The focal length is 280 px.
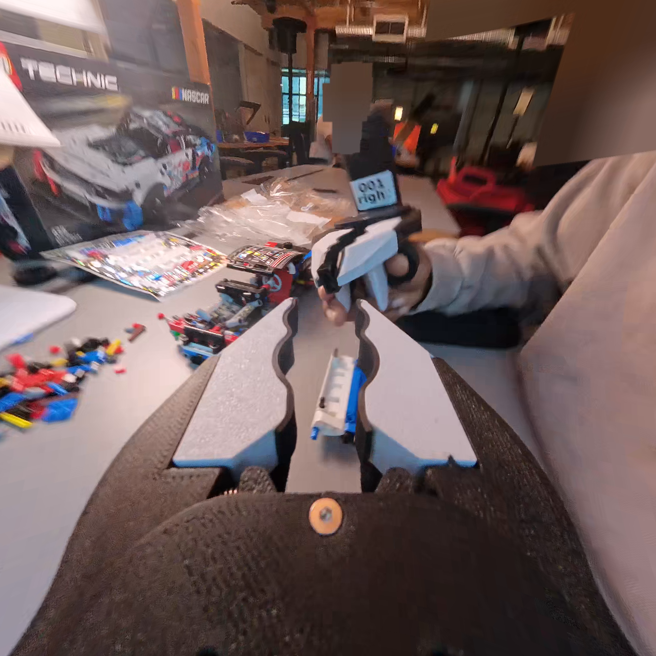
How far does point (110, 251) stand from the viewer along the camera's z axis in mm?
420

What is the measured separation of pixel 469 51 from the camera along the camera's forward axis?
4.371 meters

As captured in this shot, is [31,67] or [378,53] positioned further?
[378,53]

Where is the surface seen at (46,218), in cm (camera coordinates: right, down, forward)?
(-40.9, -15.9, 40.0)

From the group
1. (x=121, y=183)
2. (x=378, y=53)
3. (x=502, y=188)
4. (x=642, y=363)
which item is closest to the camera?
(x=642, y=363)

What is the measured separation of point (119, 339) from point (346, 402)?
23.9cm

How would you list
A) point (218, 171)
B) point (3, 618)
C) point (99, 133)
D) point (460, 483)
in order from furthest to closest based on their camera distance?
point (218, 171), point (99, 133), point (3, 618), point (460, 483)

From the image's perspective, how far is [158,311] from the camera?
0.340 m

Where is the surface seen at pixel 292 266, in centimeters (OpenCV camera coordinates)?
(-4.4, -7.6, 33.9)

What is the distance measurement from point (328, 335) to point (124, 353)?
0.211 m

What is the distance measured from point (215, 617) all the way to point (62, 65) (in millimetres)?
615

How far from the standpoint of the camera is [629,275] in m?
0.213

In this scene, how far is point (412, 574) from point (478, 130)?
20.380 feet

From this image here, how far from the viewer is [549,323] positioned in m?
0.264

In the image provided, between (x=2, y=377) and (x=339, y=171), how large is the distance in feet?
5.006

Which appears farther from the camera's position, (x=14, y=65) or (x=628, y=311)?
(x=14, y=65)

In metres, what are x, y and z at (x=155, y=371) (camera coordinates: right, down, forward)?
(-0.162, 0.041, 0.258)

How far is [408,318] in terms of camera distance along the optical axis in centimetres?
33.4

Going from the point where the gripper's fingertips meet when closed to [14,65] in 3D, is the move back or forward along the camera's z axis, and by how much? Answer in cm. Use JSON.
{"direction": "forward", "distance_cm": 18.0}

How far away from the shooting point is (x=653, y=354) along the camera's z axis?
18.3 cm

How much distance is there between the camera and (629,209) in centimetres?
22.5

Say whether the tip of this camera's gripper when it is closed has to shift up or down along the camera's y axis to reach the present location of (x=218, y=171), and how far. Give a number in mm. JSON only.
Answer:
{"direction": "up", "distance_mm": 358}

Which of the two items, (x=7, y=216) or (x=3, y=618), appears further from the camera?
(x=7, y=216)

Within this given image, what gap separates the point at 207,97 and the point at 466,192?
3.403ft

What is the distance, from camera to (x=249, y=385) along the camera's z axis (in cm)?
8.3

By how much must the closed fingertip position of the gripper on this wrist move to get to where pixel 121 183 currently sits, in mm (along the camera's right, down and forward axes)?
(-354, -233, 320)

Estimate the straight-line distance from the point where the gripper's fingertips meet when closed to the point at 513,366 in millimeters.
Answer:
266
